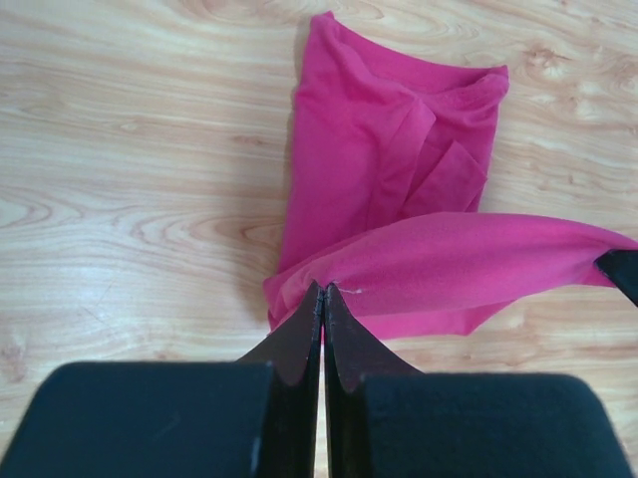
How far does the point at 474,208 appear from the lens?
34.9cm

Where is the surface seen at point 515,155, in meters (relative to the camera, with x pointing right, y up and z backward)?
(0.182, 0.082, -0.369)

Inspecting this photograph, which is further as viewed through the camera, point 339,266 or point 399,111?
point 399,111

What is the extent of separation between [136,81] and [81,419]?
0.917 ft

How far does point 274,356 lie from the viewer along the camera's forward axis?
0.081 metres

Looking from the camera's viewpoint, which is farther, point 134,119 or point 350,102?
point 350,102

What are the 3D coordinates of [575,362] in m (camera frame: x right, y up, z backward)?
(0.279, -0.135, -0.429)

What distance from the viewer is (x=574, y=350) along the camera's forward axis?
16.80 inches

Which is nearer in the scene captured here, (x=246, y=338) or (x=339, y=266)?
(x=339, y=266)

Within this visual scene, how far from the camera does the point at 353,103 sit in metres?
0.298

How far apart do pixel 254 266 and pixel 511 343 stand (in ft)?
0.905

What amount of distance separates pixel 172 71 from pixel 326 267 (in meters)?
0.199

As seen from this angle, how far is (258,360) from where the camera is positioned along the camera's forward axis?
0.078m

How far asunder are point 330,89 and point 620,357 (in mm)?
455

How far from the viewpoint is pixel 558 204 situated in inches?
15.51

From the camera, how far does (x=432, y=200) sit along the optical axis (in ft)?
1.069

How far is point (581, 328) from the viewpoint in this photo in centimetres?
42.6
